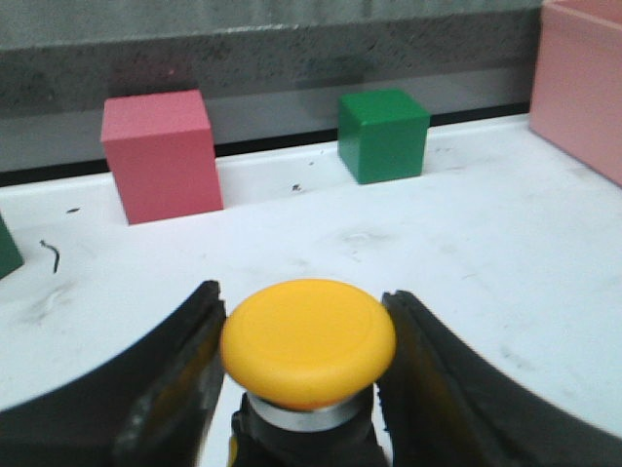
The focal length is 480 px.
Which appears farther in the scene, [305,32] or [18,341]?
[305,32]

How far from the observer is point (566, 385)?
0.675 feet

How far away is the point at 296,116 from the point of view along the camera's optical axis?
1.177 ft

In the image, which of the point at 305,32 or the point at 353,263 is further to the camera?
the point at 305,32

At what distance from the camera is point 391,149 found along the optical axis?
1.036 feet

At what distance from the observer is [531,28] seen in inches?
14.31

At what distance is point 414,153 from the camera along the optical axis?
0.323m

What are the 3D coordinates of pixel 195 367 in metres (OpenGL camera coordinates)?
(-0.022, -0.025, -0.092)

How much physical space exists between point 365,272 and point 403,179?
10.1cm

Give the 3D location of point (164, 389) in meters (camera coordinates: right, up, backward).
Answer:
(-0.023, -0.024, -0.076)

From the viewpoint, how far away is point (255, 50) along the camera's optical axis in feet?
1.038

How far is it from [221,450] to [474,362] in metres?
0.129

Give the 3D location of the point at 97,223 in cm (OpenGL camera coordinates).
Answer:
(-13.0, 0.6, -29.4)

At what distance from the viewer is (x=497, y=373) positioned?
0.083m

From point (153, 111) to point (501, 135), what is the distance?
0.270m

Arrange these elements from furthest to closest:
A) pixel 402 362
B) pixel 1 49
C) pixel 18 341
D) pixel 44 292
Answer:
pixel 1 49
pixel 44 292
pixel 18 341
pixel 402 362

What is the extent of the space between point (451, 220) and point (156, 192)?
0.180 meters

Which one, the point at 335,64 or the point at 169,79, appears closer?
the point at 169,79

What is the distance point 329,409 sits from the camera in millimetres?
93

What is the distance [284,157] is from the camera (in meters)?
0.358

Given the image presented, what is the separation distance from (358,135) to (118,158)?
5.73 inches

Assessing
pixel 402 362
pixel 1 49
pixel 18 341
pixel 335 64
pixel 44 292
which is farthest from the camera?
pixel 335 64

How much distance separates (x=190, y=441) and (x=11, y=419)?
1.42 inches
